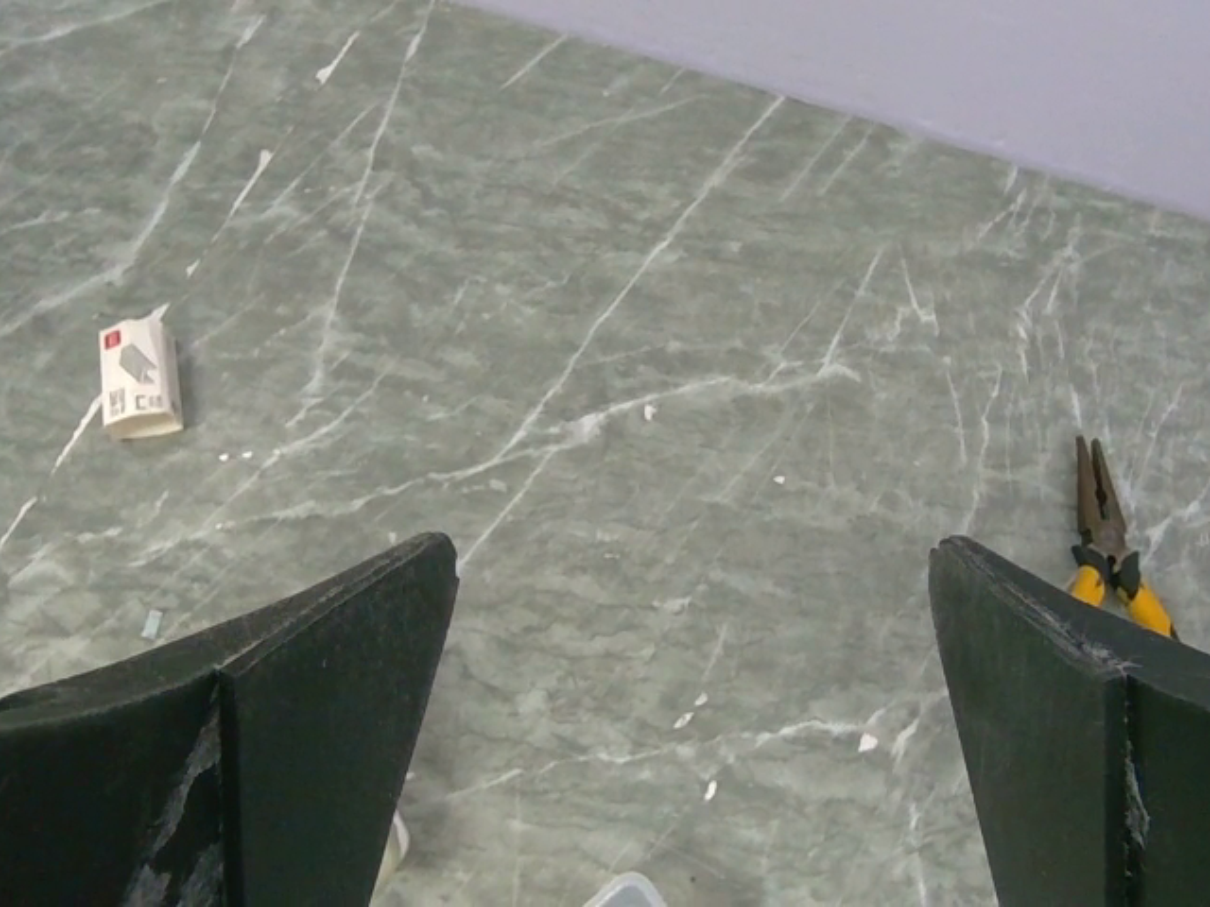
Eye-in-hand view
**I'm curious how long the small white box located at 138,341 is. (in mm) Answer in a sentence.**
I'd put the small white box located at 138,341 at 59 mm.

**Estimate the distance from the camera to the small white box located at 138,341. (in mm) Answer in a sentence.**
The camera is 394 mm from the small white box located at 138,341.

